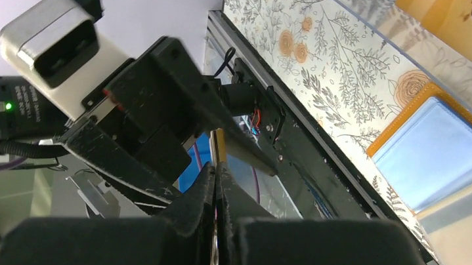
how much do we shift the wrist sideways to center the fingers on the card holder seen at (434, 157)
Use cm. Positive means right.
18.4
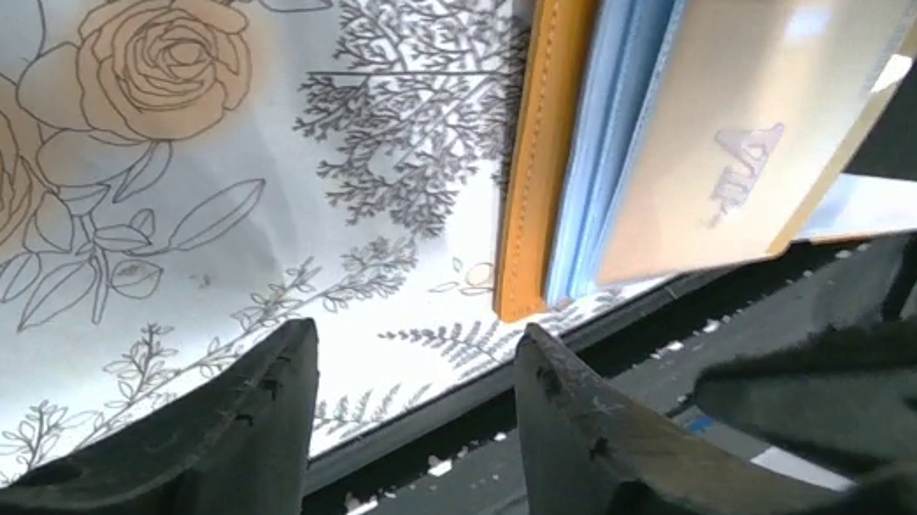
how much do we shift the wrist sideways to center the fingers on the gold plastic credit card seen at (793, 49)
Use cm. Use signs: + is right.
7.3
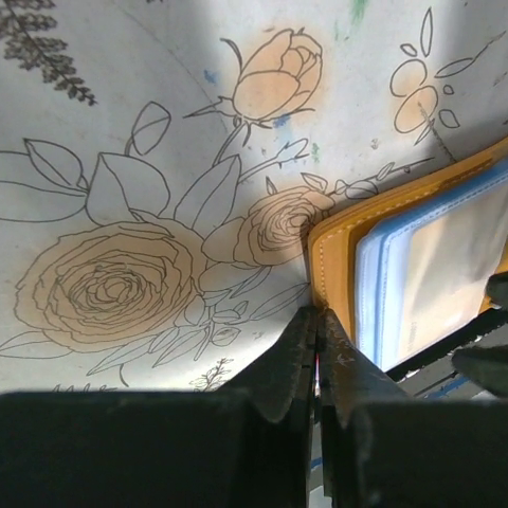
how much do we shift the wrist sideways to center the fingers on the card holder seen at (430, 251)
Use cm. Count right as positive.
3.5
